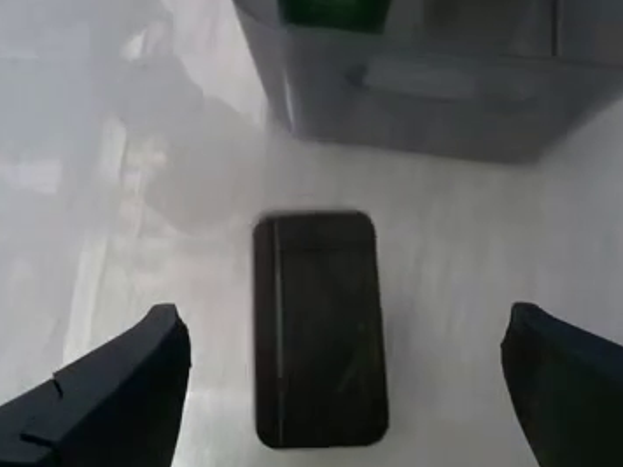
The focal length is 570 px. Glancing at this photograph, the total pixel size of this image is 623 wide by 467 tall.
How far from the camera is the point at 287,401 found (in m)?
0.125

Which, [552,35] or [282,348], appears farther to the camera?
[552,35]

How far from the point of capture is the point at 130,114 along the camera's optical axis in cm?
24.1

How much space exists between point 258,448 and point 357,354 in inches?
3.64

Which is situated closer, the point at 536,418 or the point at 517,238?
the point at 536,418

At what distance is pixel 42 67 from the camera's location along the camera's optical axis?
24.7 centimetres

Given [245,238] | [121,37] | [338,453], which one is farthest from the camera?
[121,37]

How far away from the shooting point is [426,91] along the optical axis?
7.28 inches

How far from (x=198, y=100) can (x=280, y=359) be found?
5.89 inches

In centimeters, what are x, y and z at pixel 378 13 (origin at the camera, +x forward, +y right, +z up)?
(22.9, 2.7, 8.9)

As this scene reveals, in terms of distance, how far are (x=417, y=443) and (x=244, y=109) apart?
0.493 ft

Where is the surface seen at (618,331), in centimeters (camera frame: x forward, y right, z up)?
(21.8, 11.6, -3.7)

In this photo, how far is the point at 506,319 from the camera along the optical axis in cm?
21.8

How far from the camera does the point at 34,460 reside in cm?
5.3

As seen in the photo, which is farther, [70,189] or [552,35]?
[552,35]

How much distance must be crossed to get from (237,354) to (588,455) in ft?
0.486

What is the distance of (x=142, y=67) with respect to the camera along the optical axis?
0.813 feet

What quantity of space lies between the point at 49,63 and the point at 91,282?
0.104 metres

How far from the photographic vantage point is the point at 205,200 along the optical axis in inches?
9.05

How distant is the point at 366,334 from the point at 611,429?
62 mm

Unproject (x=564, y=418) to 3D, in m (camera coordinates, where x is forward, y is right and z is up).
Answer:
(0.086, 0.038, -0.028)

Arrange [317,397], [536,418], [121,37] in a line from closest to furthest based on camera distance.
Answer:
[536,418] → [317,397] → [121,37]

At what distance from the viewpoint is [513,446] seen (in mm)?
204
